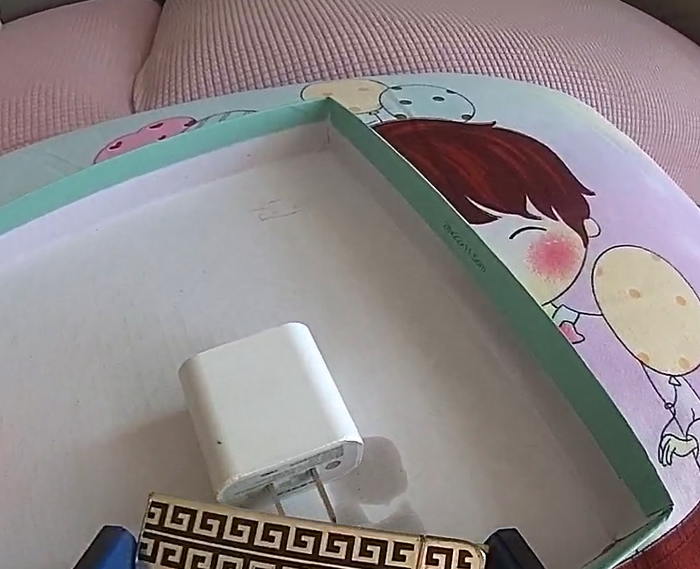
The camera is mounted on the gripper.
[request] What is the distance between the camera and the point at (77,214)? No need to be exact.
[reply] Roughly 22 centimetres.
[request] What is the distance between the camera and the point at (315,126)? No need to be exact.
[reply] Roughly 25 centimetres.
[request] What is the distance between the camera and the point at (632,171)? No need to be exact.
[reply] Roughly 27 centimetres.
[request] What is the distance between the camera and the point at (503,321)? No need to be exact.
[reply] Roughly 17 centimetres.
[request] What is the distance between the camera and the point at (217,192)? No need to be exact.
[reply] Roughly 24 centimetres.
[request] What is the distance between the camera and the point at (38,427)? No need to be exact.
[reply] Roughly 15 centimetres.
